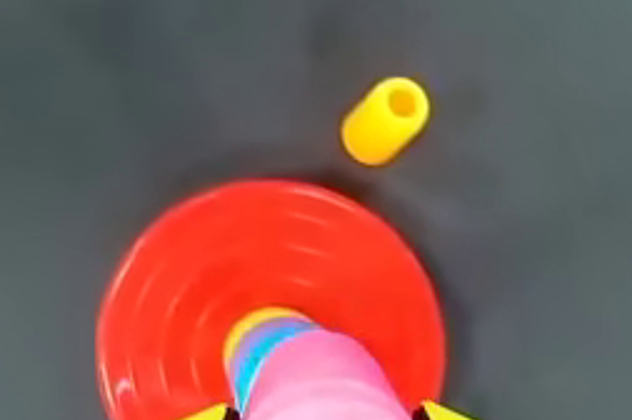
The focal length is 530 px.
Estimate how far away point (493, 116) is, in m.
0.306
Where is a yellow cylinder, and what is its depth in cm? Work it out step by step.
Position in the image: (388, 118)
Edges: (363, 98), (409, 144)
Apparent size = sqrt((409 - 363)**2 + (144 - 98)**2) = 65 px
Actual size ~ 3.0 cm
Depth = focal length * actual size / apparent size = 530 * 3.0 / 65 = 24.5 cm
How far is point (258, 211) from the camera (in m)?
0.245
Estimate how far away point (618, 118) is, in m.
0.329
